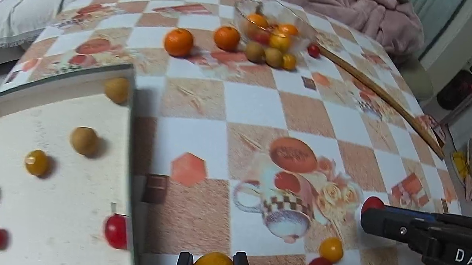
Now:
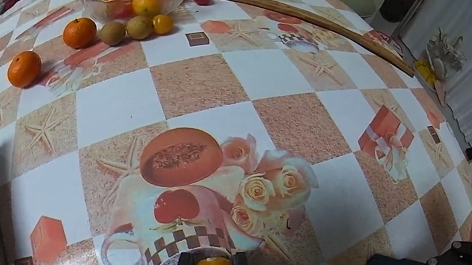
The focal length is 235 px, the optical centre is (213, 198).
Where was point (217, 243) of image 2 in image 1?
[306, 212]
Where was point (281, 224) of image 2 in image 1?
[340, 216]
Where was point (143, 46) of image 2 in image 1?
[273, 72]
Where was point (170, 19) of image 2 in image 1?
[294, 61]
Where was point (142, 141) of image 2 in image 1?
[272, 135]
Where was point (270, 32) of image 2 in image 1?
[354, 96]
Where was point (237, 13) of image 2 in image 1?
[335, 73]
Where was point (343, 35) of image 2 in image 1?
[401, 113]
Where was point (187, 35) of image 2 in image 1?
[302, 78]
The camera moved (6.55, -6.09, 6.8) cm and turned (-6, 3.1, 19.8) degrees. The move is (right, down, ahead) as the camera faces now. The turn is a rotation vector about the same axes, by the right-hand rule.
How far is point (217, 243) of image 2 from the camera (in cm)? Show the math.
In image 1: (306, 212)
Lens distortion: too large to triangulate
Estimated depth ≈ 13.3 cm
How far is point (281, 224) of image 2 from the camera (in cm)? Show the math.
In image 1: (340, 216)
Lens distortion: too large to triangulate
Estimated depth ≈ 14.0 cm
